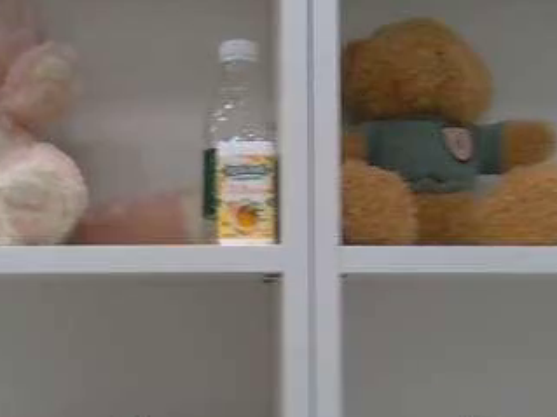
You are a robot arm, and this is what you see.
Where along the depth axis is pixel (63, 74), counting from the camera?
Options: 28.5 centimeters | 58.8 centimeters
58.8 centimeters
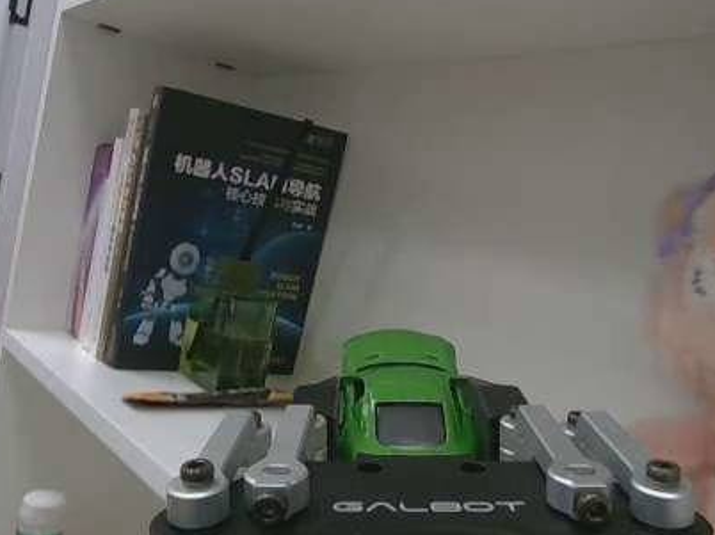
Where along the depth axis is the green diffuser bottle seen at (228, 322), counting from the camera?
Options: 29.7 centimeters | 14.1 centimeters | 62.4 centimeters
62.4 centimeters
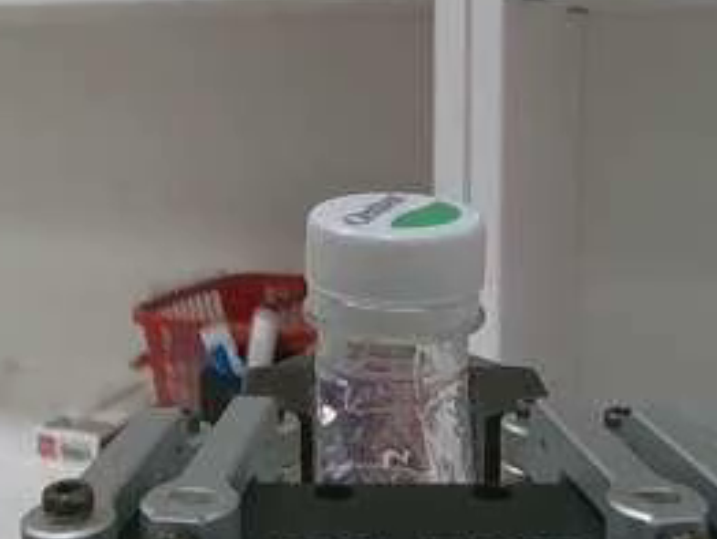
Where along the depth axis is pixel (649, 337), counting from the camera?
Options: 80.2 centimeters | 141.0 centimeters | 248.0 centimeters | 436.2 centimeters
80.2 centimeters
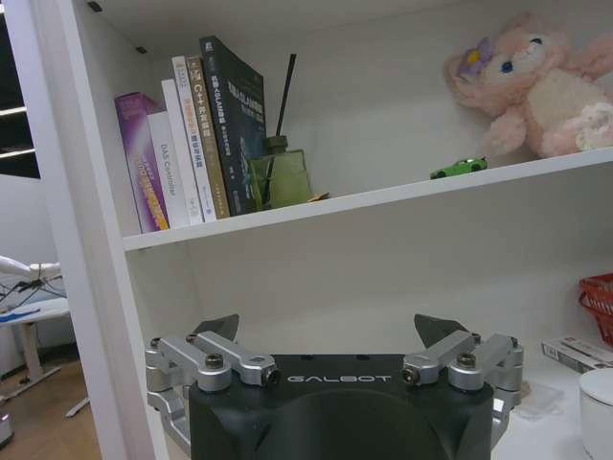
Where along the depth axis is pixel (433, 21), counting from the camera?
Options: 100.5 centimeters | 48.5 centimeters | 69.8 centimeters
69.8 centimeters
